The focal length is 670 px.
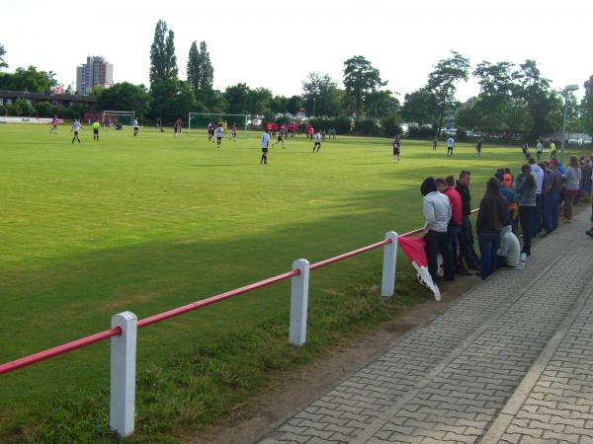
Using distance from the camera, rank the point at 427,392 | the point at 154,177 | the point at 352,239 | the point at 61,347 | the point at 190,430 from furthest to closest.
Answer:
1. the point at 154,177
2. the point at 352,239
3. the point at 427,392
4. the point at 190,430
5. the point at 61,347

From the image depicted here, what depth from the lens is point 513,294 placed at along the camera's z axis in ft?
32.6

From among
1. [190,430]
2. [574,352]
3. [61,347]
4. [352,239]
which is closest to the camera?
[61,347]

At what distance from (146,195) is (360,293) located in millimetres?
10535

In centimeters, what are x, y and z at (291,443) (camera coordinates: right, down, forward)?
(-4, 162, 489)

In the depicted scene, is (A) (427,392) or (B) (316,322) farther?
(B) (316,322)

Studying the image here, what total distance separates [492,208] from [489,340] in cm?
364

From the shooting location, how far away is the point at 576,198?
22.1m

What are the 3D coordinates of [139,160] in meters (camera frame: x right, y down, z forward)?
(-7.33, -2.89, 31.39)

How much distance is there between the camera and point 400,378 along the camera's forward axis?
20.9ft

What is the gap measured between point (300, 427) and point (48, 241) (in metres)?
8.11

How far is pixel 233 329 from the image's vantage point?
7613 mm

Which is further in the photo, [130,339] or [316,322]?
[316,322]

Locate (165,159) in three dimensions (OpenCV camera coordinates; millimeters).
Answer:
(-6389, -3062, 32719)

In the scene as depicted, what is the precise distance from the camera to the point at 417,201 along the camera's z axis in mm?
20438

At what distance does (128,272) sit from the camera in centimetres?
986

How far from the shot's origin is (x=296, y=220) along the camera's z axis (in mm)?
15375

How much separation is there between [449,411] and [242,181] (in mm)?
18801

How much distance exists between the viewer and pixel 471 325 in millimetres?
8281

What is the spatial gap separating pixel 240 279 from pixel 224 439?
4.78 metres

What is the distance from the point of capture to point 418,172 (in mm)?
32781

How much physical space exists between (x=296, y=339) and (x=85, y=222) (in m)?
8.18

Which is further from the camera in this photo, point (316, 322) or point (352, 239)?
point (352, 239)
